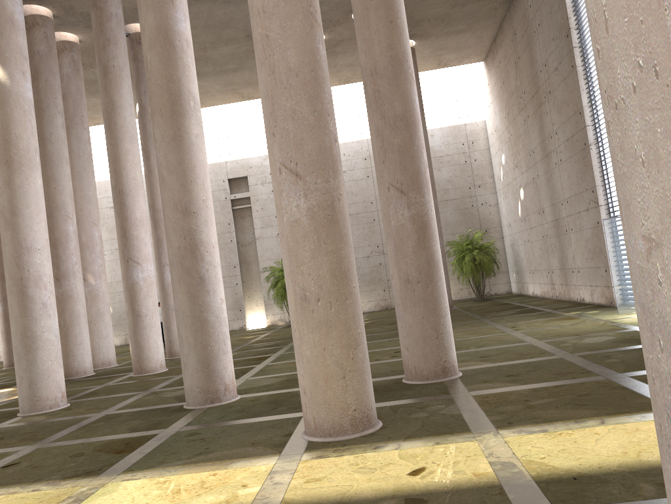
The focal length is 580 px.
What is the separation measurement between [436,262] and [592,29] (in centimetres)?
620

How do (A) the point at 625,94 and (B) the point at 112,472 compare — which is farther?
(B) the point at 112,472

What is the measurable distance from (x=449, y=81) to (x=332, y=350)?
951 inches

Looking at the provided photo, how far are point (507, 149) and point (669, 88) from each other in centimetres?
2302

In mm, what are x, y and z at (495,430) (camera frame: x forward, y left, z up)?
(5481, -1511, -1684)

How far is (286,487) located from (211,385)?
4.40 m

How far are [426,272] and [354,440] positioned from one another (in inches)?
126

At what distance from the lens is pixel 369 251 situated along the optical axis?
27656 mm

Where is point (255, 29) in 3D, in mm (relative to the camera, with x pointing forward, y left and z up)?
(6358, 871, 2434)

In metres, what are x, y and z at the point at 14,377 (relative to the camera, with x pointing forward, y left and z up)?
(19.12, 10.58, -4.11)

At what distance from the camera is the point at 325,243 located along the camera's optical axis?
6.06 meters

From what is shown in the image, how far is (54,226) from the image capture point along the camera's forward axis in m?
16.1

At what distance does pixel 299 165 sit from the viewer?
610cm

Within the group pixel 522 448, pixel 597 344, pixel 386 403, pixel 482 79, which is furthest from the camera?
pixel 482 79

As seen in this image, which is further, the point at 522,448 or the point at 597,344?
the point at 597,344

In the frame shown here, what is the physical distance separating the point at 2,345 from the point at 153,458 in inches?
828

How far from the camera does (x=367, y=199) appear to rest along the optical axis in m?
27.8

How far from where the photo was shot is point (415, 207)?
331 inches

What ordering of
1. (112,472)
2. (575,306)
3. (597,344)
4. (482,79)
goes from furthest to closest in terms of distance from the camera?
(482,79)
(575,306)
(597,344)
(112,472)

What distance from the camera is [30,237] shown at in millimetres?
10719

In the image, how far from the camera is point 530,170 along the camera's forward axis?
21.0 m

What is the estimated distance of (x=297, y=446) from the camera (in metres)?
5.89
